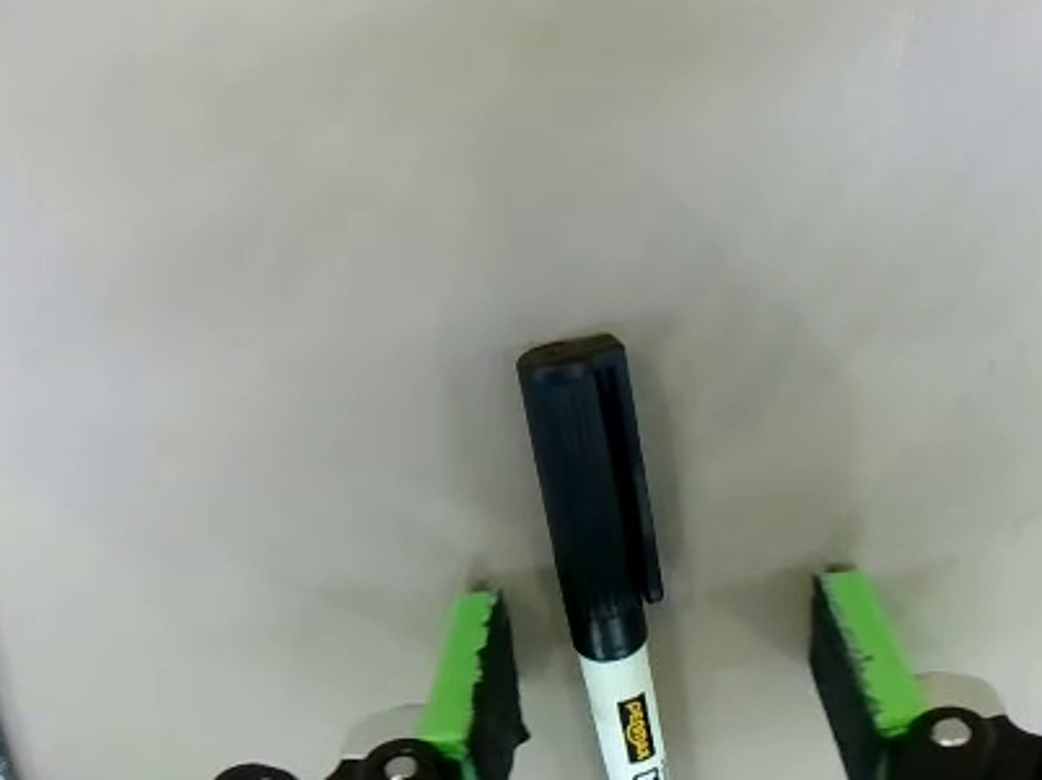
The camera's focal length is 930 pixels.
[request] how wide the black cap is? Answer in a sentence.
[reply] My estimate is 0.015 m.
